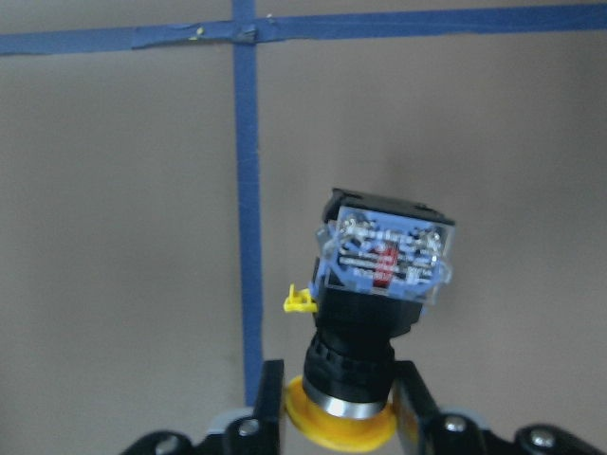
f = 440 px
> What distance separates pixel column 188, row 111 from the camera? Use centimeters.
19.3 cm
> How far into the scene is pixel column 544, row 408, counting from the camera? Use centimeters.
19.5 cm
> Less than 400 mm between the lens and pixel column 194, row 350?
Yep
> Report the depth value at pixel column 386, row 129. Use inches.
7.3 in
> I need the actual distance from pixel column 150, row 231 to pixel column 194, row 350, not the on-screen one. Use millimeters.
59 mm
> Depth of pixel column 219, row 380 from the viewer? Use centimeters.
20.8 cm
